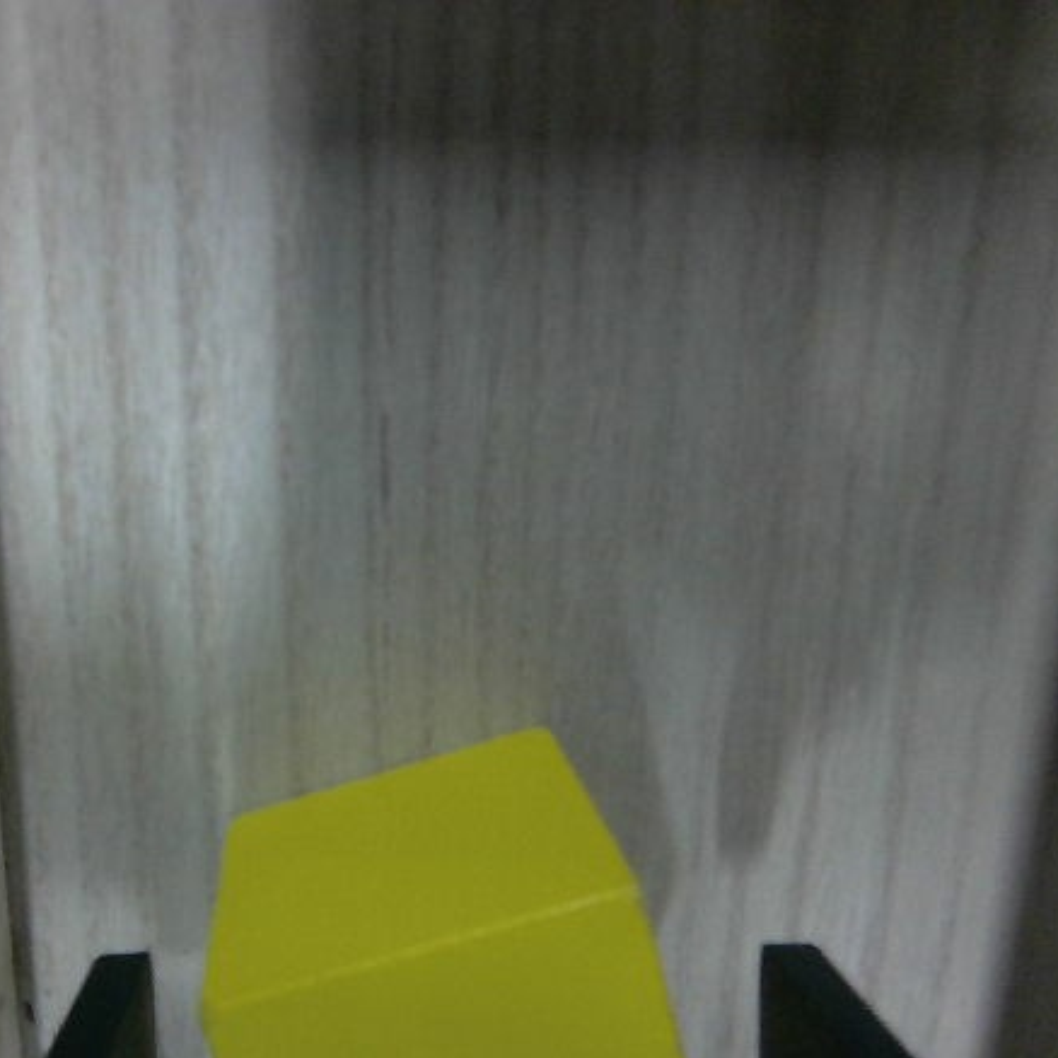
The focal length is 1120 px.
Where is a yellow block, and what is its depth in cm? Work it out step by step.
Pixel: (436, 989)
Edges: (213, 1046), (651, 935)
Size in pixels = sqrt((651 - 213)^2 + (1046 - 935)^2) = 452 px
Real size ≈ 4.8 cm
Depth = focal length * real size / size in pixels = 1120 * 4.8 / 452 = 11.9 cm
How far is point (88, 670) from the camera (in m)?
0.160
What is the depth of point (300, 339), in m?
0.151
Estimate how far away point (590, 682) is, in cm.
16.5
